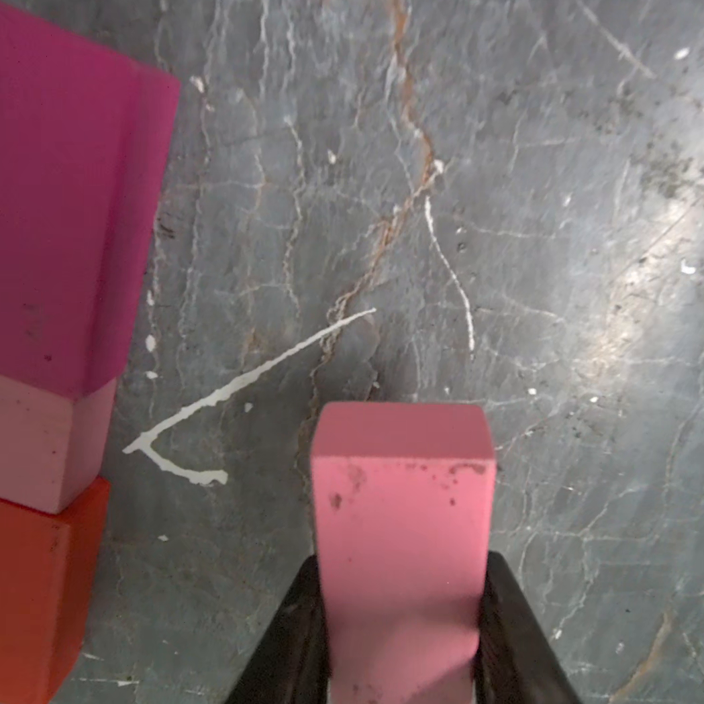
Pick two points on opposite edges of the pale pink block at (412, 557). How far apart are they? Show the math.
Actual size ≈ 2.7 cm
Endpoints: (318, 556), (486, 559)
Apparent size = √((486 - 318)² + (559 - 556)²) = 168 px
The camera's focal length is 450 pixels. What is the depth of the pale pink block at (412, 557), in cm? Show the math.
Depth = focal length · actual size / apparent size = 450 · 2.7 / 168 = 7.2 cm
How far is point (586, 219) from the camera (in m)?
0.092
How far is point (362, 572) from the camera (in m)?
0.073
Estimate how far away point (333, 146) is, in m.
0.088
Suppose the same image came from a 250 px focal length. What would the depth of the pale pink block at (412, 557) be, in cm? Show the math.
Depth = focal length · actual size / apparent size = 250 · 2.7 / 168 = 4.0 cm
